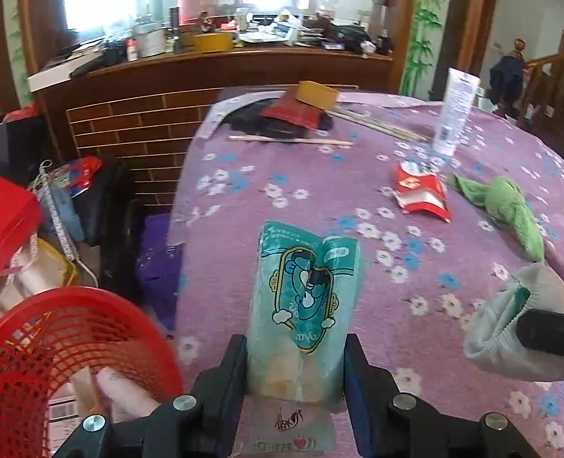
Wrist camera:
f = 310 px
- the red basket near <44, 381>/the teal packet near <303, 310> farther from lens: The red basket.
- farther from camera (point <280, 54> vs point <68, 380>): Point <280, 54>.
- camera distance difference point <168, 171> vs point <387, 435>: 93.6 centimetres.
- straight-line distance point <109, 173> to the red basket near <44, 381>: 77.6 centimetres.
